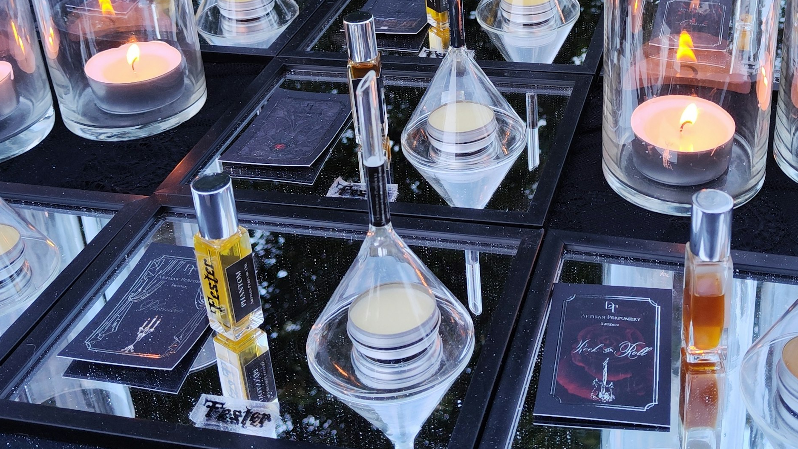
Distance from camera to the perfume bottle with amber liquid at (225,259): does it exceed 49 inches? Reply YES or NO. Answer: NO
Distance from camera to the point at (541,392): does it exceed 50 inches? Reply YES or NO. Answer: NO
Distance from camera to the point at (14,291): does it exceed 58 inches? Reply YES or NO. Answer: NO
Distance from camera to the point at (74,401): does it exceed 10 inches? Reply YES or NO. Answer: YES
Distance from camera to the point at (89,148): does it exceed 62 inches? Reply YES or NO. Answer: NO
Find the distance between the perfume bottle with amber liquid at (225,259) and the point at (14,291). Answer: Straight line: 0.132 metres.
